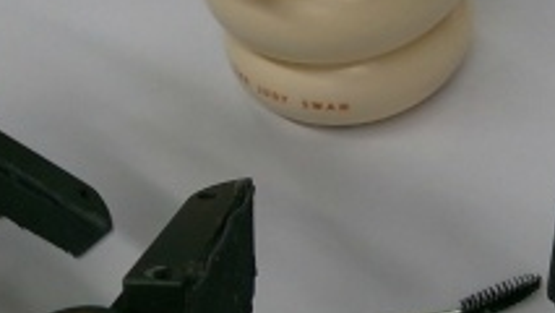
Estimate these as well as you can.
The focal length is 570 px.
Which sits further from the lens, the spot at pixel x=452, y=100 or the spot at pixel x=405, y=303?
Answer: spot at pixel x=452, y=100
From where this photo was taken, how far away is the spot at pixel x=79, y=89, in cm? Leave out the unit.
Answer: 27.9
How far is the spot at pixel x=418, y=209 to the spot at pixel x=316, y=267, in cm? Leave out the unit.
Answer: 4.1
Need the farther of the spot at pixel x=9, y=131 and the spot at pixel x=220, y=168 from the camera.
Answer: spot at pixel x=9, y=131
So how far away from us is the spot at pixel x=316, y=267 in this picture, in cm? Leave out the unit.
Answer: 19.0
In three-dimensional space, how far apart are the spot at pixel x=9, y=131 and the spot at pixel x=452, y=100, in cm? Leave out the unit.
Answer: 19.6
